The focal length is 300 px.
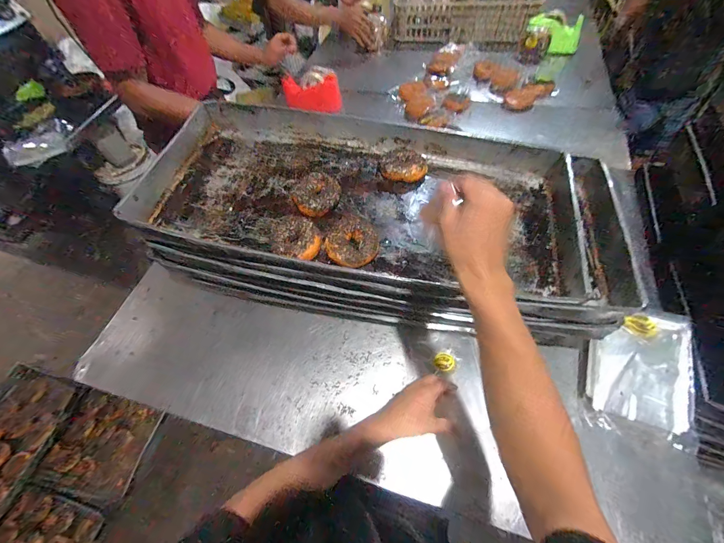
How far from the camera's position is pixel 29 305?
0.529 m

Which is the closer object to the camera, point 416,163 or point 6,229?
point 6,229

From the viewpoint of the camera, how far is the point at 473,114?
3.443 feet

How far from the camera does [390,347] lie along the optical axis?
653 millimetres

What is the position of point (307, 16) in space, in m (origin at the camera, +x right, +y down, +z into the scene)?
(-0.247, -1.160, 1.385)

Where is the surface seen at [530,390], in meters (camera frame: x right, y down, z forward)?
(0.158, 0.111, 0.285)

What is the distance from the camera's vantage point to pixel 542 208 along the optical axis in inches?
25.34

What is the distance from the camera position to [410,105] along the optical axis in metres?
1.100

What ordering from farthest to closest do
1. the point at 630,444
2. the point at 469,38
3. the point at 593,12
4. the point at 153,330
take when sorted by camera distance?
the point at 593,12, the point at 469,38, the point at 153,330, the point at 630,444

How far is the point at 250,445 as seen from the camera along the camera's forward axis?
578 millimetres

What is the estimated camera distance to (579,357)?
611 mm

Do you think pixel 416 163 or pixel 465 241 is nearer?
pixel 465 241

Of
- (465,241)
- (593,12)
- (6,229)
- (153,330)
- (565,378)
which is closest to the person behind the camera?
(465,241)

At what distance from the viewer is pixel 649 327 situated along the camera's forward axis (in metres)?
0.562

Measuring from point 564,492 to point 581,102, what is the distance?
1275 mm

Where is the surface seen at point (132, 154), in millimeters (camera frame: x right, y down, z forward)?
(-417, -214, 553)

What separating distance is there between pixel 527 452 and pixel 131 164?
727mm

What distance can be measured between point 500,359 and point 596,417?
42.1cm

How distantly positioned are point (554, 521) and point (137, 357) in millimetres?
789

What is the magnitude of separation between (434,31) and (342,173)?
3.749 feet

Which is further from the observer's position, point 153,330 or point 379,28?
point 379,28

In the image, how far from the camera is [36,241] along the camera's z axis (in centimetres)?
46.0

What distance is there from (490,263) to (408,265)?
0.877 feet
